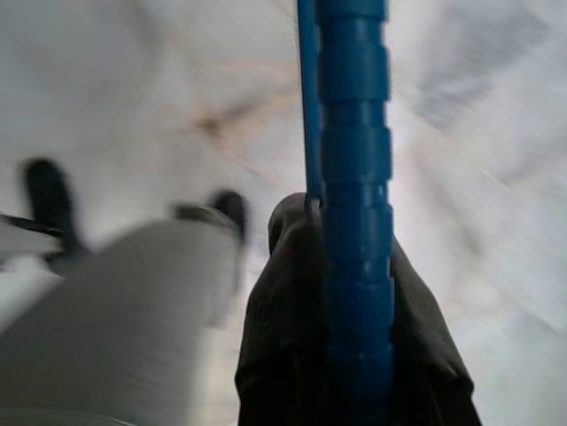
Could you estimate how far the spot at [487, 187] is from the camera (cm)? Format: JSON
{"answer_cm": 62.3}
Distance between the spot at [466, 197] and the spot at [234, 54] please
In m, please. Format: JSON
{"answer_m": 0.458}
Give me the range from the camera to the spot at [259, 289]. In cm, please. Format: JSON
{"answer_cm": 6.8}
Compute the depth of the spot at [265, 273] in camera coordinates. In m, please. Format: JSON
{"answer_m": 0.072}
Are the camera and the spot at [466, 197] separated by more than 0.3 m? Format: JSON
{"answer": true}
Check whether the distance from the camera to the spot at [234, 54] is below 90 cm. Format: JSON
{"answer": true}
